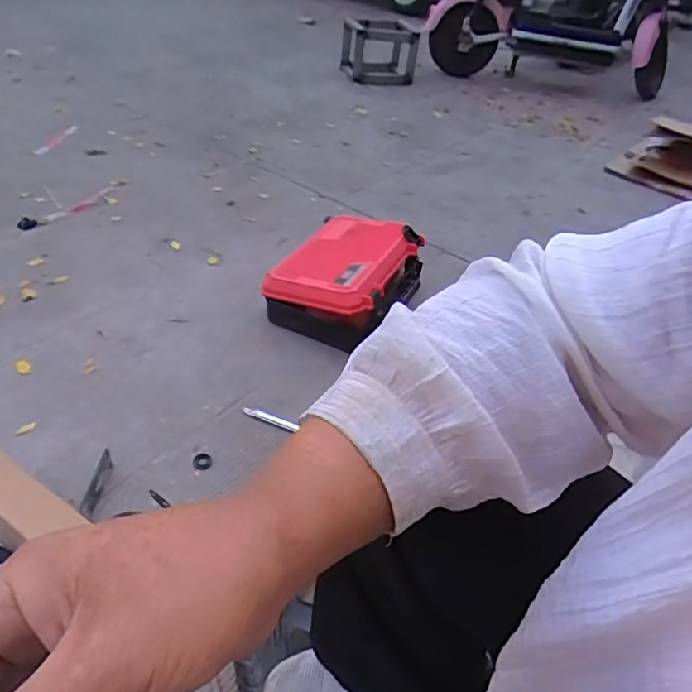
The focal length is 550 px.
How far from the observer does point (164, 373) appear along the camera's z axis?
1.071m

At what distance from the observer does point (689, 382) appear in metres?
0.234

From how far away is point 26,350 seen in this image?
41.42 inches

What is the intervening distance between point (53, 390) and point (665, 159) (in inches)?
97.70

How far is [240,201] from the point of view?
162.8cm

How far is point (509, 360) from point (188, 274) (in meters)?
1.163

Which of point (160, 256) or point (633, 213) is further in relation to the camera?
point (633, 213)

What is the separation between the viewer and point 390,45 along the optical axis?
2.572 metres

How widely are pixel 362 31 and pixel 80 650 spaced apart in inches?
111.78

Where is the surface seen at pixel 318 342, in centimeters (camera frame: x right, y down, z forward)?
(-6.0, -0.8, 118.3)

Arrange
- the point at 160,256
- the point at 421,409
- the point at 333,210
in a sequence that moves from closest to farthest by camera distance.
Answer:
the point at 421,409 < the point at 160,256 < the point at 333,210

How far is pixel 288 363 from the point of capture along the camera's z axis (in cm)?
111.6

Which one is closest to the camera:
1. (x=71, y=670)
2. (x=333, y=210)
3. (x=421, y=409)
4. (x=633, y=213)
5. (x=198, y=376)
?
(x=71, y=670)

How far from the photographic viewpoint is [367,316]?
1.106m

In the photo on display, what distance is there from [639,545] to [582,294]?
117 mm

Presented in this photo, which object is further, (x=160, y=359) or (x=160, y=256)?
(x=160, y=256)

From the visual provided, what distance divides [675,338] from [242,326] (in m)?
1.036

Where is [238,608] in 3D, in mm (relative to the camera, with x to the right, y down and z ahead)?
(-35, 86, 179)

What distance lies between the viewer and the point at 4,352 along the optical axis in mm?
1042

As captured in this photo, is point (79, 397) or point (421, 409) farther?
point (79, 397)

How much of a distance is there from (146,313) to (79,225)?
1.417ft

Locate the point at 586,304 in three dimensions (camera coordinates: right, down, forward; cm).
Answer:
(11.4, -2.0, 26.0)

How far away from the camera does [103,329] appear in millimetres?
1138
